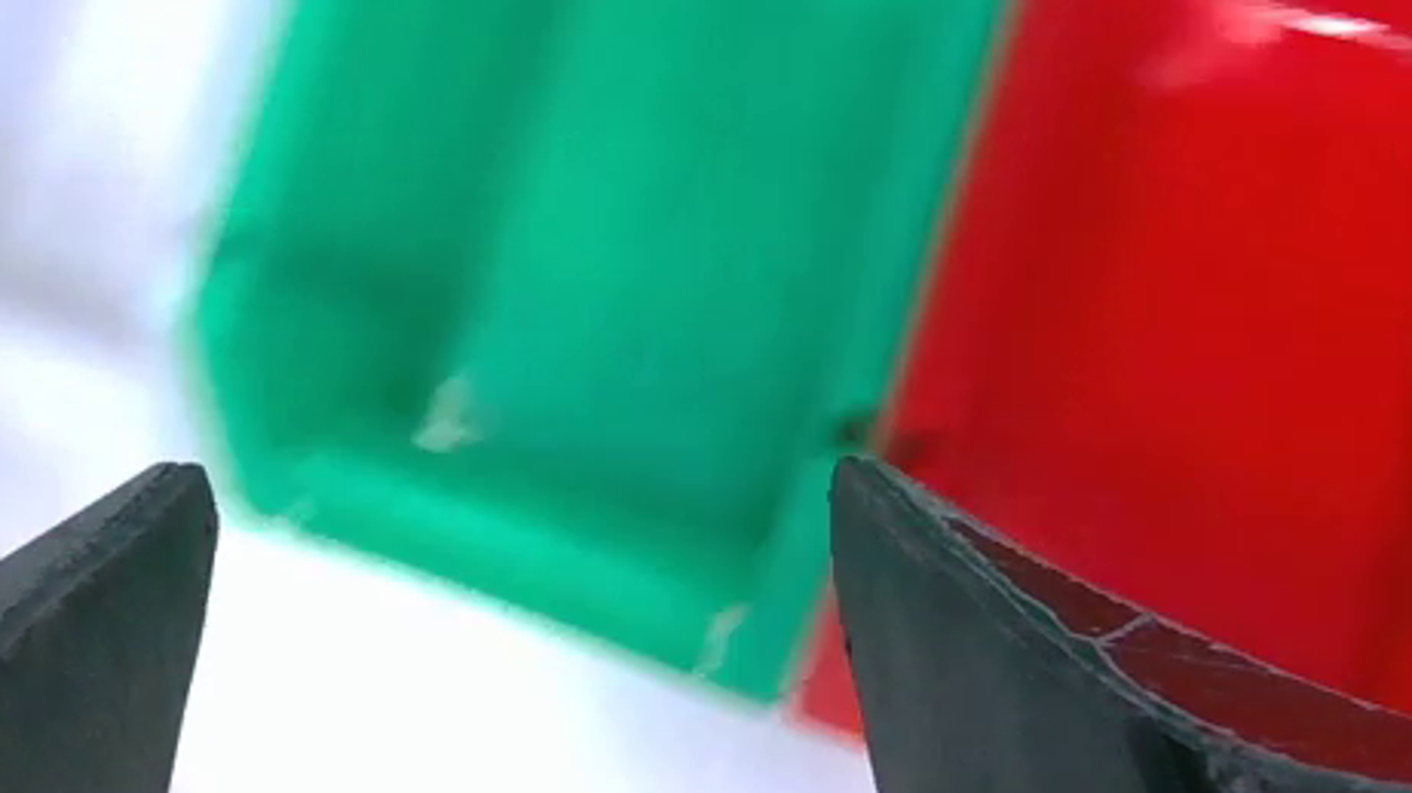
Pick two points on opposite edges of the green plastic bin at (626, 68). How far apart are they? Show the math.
Actual span ≈ 11.7 cm
Edges: (297, 3), (939, 208)
Span in the image = √((939 - 297)² + (208 - 3)²) = 674 px
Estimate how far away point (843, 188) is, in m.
0.289
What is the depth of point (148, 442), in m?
0.325
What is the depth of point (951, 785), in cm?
10.9
